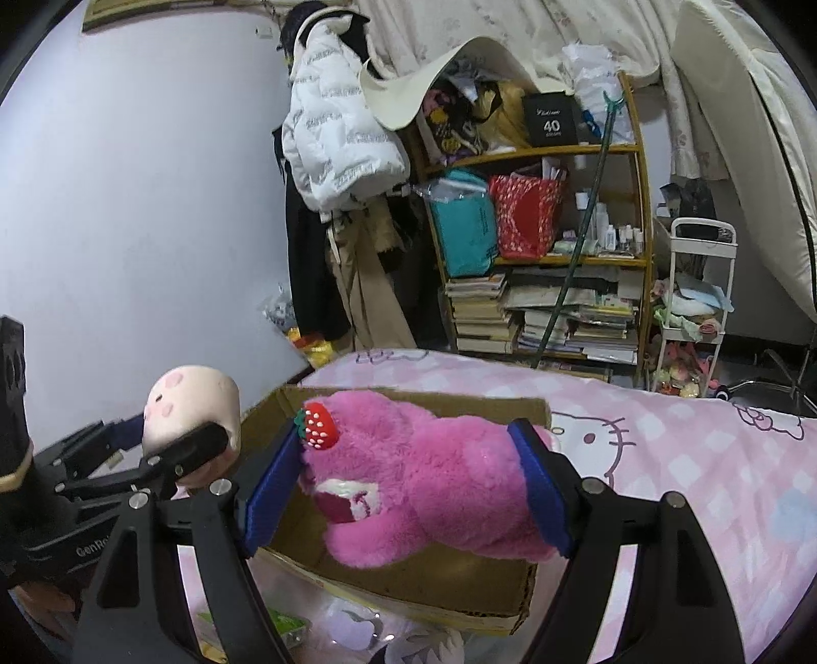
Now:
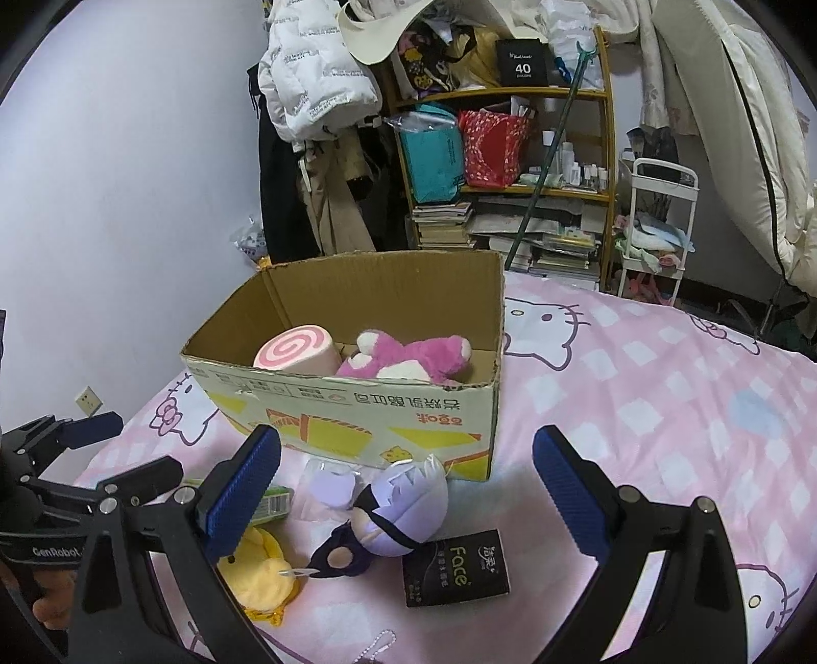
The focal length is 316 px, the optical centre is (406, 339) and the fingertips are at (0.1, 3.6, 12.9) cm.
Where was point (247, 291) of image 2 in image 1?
[259, 416]
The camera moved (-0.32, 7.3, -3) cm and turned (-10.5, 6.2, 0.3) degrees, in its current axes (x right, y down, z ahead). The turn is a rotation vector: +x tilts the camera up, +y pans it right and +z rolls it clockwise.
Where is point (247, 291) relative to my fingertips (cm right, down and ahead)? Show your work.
Same point in image 1: (259, 416)
Lens distortion: too large to triangulate
Depth ≈ 28.9 cm
Right of the camera ≈ -16.1 cm
Down from the camera ≈ -4.9 cm
Offset = (right, down, depth) - fingertips = (-16.1, -4.9, 28.9) - (0.1, 3.6, 12.9) = (-16.2, -8.5, 16.0) cm
If I closed now, would that point be between the fingertips? no
